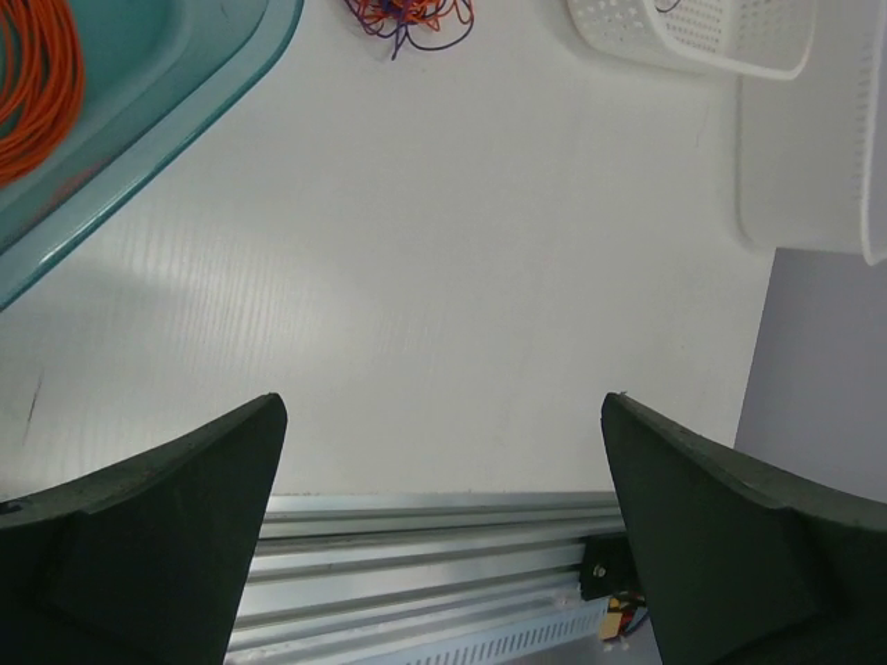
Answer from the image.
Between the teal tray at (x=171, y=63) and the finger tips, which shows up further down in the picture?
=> the finger tips
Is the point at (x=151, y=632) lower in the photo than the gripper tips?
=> yes
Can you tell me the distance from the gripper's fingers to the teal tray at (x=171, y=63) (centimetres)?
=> 25.0 centimeters
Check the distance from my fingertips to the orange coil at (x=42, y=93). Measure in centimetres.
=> 24.0 centimeters
